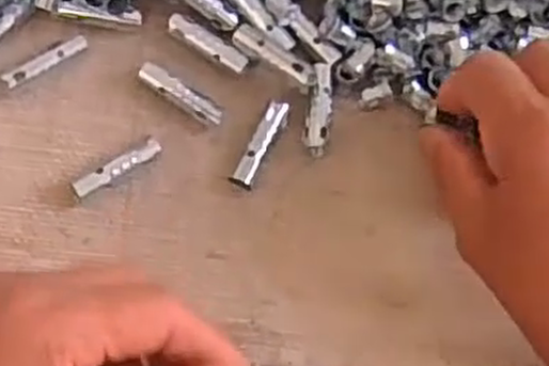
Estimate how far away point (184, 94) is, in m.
0.336
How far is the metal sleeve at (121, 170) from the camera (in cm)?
32.0
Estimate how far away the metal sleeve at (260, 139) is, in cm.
33.2
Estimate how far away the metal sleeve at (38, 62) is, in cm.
33.4
